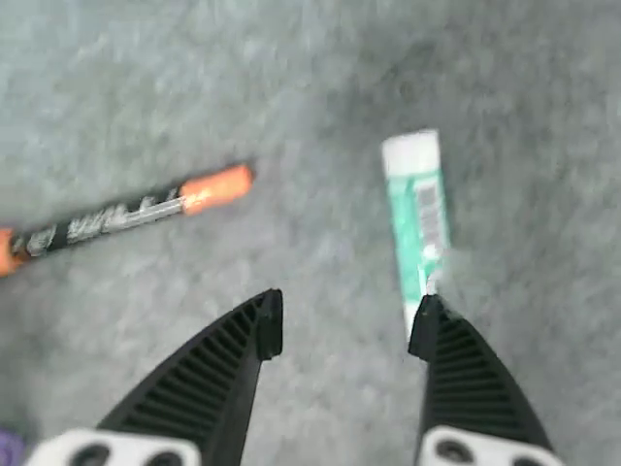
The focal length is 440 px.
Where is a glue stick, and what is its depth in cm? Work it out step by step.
Pixel: (420, 213)
Opposite edges: (394, 237), (448, 231)
Size in the image = sqrt((448 - 394)^2 + (237 - 231)^2) = 54 px
Actual size ≈ 2.1 cm
Distance from the camera = focal length * actual size / size in the image = 440 * 2.1 / 54 = 17.1 cm
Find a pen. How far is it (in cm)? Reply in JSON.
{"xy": [125, 219], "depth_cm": 18.6}
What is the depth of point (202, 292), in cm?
19.2
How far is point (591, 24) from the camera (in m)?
0.172
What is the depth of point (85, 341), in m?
0.197
